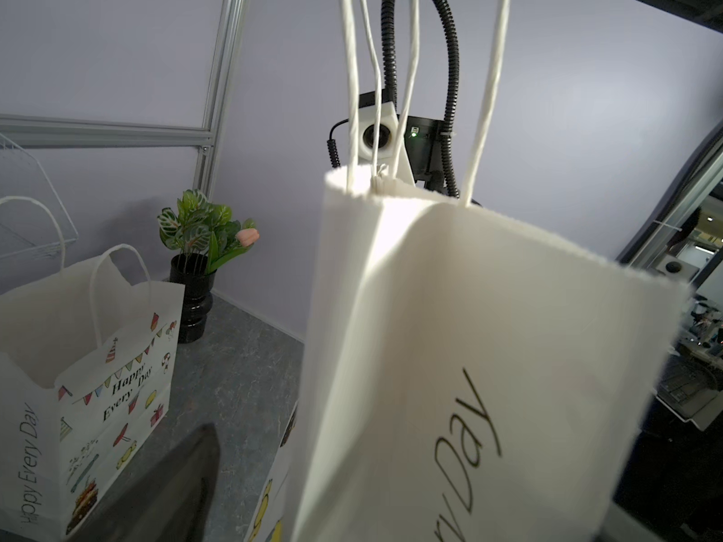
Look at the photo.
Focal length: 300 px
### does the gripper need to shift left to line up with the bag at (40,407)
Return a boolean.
true

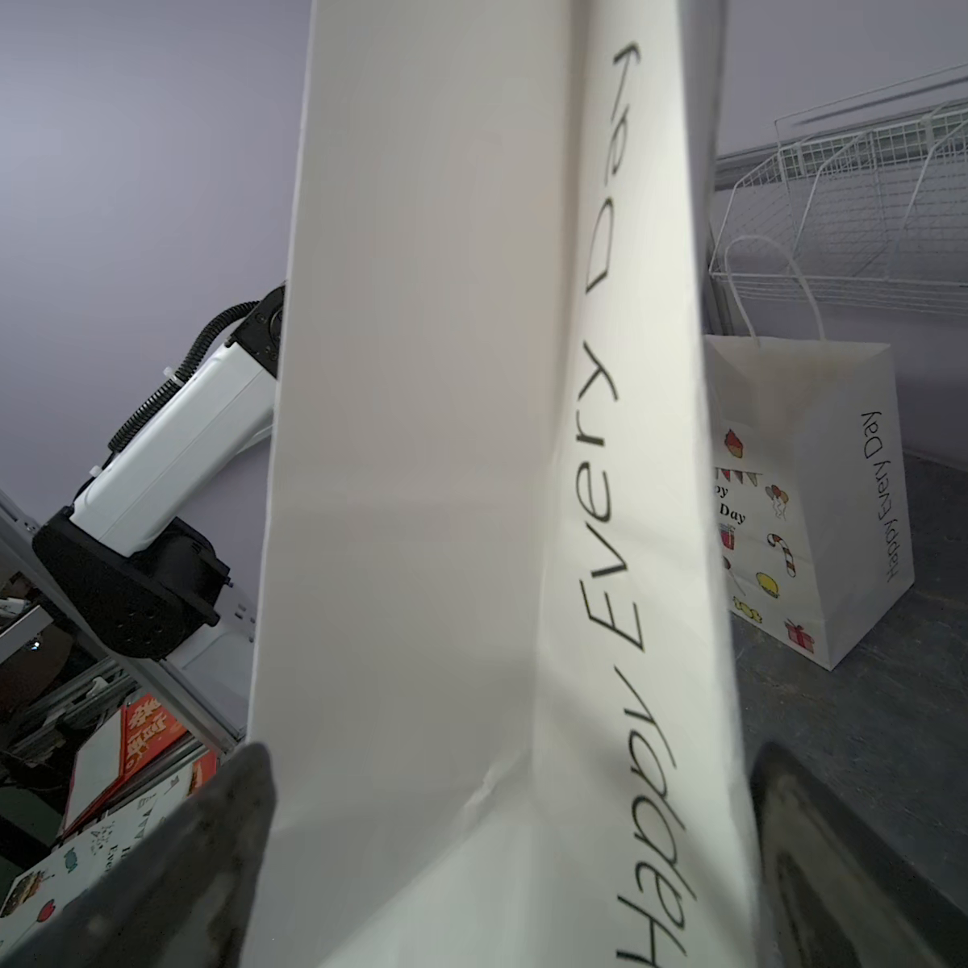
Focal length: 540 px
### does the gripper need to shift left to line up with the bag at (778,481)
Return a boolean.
false

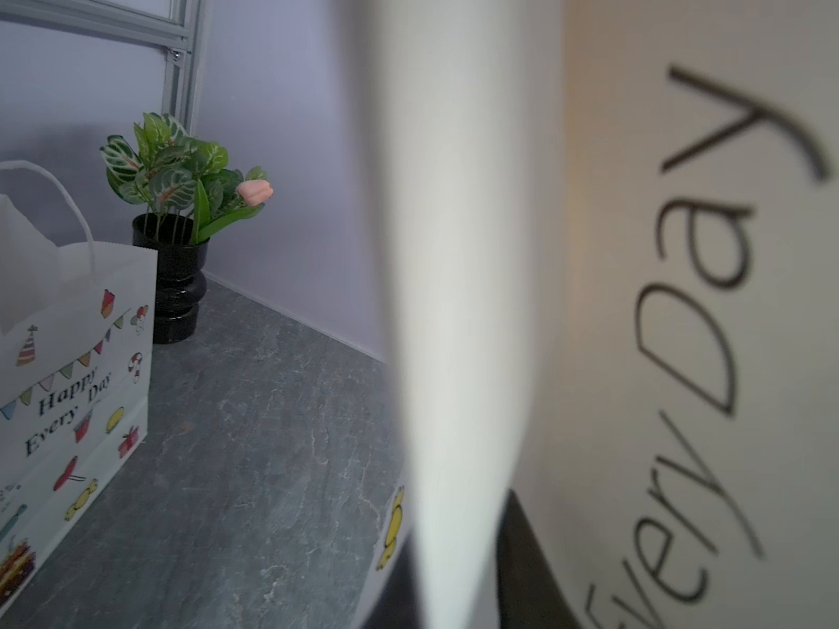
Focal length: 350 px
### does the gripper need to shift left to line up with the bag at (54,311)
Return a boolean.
true

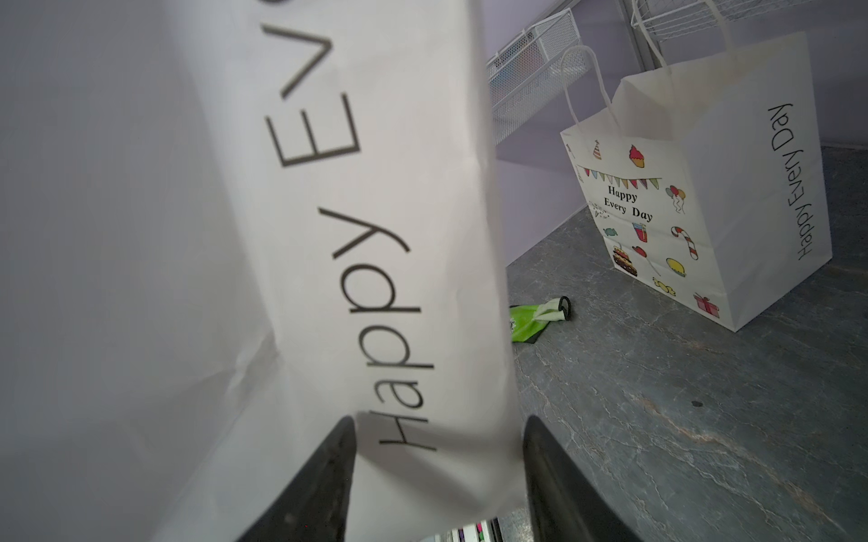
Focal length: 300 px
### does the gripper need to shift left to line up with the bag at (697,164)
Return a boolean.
false

